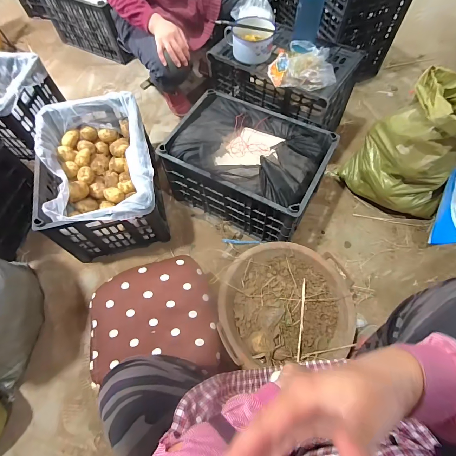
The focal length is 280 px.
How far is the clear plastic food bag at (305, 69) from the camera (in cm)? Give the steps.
Endpoints: (267, 69), (334, 69)
True span ≈ 22.3 cm
Span in the image = 334 − 267 = 67 px
Depth = focal length × true span ÷ span in the image = 280 × 22.3 ÷ 67 = 93.2 cm
